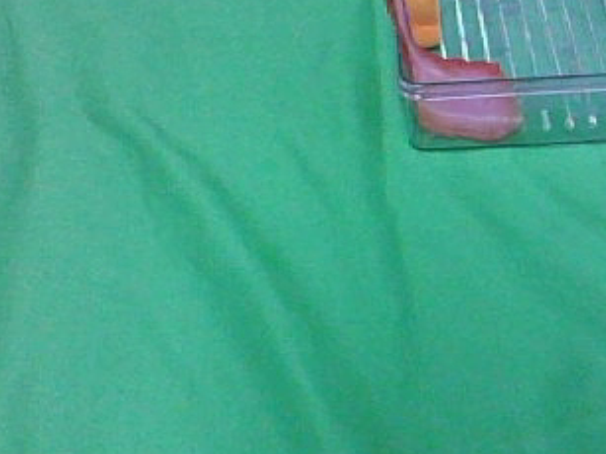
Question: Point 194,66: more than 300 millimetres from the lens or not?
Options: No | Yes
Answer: Yes

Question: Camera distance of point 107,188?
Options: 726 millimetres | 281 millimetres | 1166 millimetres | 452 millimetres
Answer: 452 millimetres

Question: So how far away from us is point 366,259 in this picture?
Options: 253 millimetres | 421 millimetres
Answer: 421 millimetres

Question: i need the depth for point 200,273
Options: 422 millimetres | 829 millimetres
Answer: 422 millimetres

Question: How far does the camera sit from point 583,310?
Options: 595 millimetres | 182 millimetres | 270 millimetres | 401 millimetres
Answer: 401 millimetres

